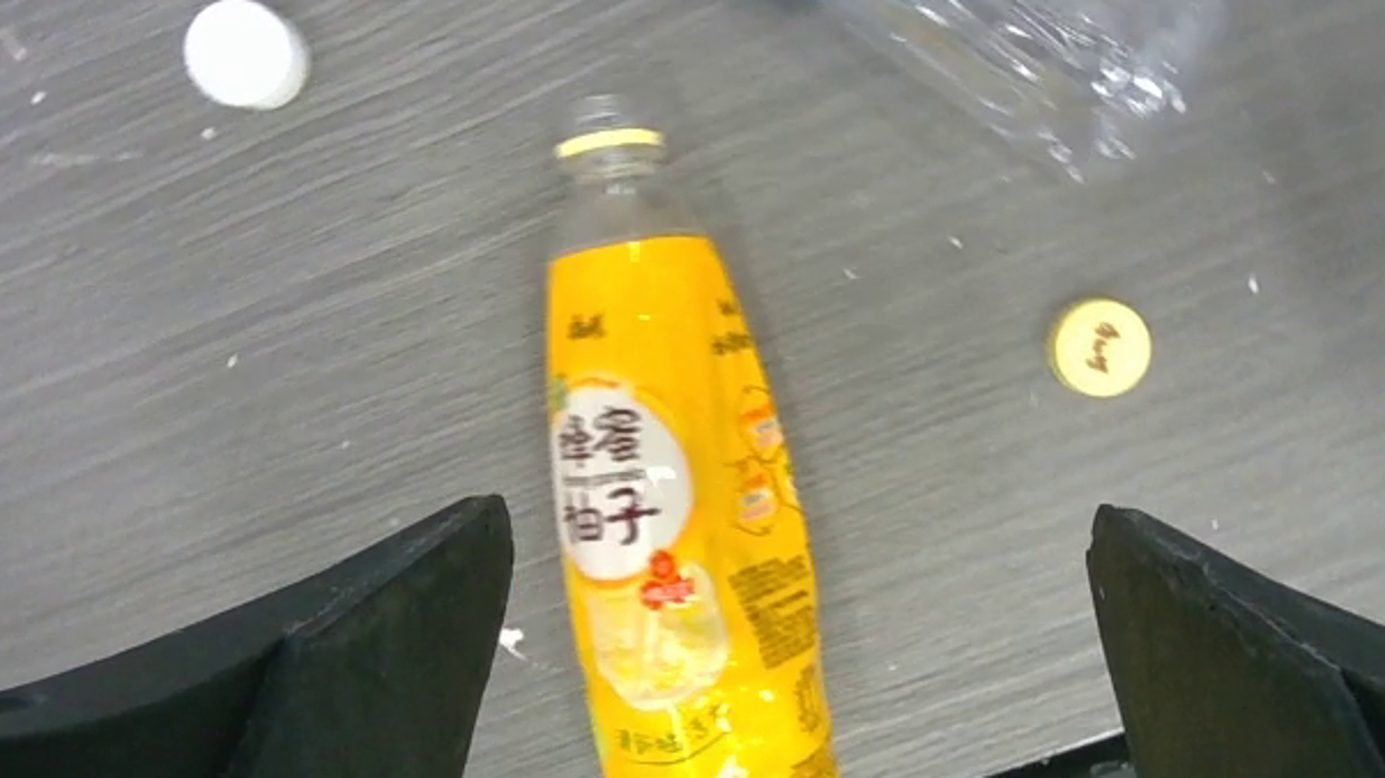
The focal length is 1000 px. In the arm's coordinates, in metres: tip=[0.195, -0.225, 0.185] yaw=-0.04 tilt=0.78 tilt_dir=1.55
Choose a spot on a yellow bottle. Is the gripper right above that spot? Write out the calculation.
Yellow bottle: pixel (682, 528)
Where the gripper would land: (810, 407)
Gap right in the image ≈ -0.034 m
Gap up in the image ≈ -0.027 m
Image right, in the arm's axes = (cos(yaw), sin(yaw)) = (cos(-0.04), sin(-0.04)) = (0.999, -0.040)
Image up, in the arm's axes = (-sin(yaw), cos(yaw)) = (0.040, 0.999)
Move = gap right × image right + gap up × image up = -0.034 × (0.999, -0.040) + (-0.027) × (0.040, 0.999) = (-0.035, -0.026) m
Target = tip + move = (0.195, -0.225) + (-0.035, -0.026) = (0.160, -0.251) m
Length of the move = √((-0.035)² + (-0.026)²) = 0.044 m
Lined up (within 0.02 m)? 0.044 ≥ 0.02, so no
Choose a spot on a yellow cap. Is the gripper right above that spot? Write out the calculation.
Yellow cap: pixel (1103, 339)
Where the gripper would land: (810, 407)
Gap right in the image ≈ 0.090 m
Gap up in the image ≈ 0.023 m
Image right, in the arm's axes = (cos(yaw), sin(yaw)) = (cos(-0.04), sin(-0.04)) = (0.999, -0.040)
Image up, in the arm's axes = (-sin(yaw), cos(yaw)) = (0.040, 0.999)
Move = gap right × image right + gap up × image up = 0.090 × (0.999, -0.040) + 0.023 × (0.040, 0.999) = (0.091, 0.019) m
Target = tip + move = (0.195, -0.225) + (0.091, 0.019) = (0.286, -0.206) m
Length of the move = √(0.091² + 0.019²) = 0.093 m
Lined up (within 0.02 m)? 0.093 ≥ 0.02, so no
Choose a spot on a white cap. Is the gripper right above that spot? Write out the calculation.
White cap: pixel (249, 63)
Where the gripper would land: (810, 407)
Gap right in the image ≈ -0.168 m
Gap up in the image ≈ 0.105 m
Image right, in the arm's axes = (cos(yaw), sin(yaw)) = (cos(-0.04), sin(-0.04)) = (0.999, -0.040)
Image up, in the arm's axes = (-sin(yaw), cos(yaw)) = (0.040, 0.999)
Move = gap right × image right + gap up × image up = -0.168 × (0.999, -0.040) + 0.105 × (0.040, 0.999) = (-0.164, 0.112) m
Target = tip + move = (0.195, -0.225) + (-0.164, 0.112) = (0.031, -0.113) m
Length of the move = √((-0.164)² + 0.112²) = 0.199 m
Lined up (within 0.02 m)? 0.199 ≥ 0.02, so no
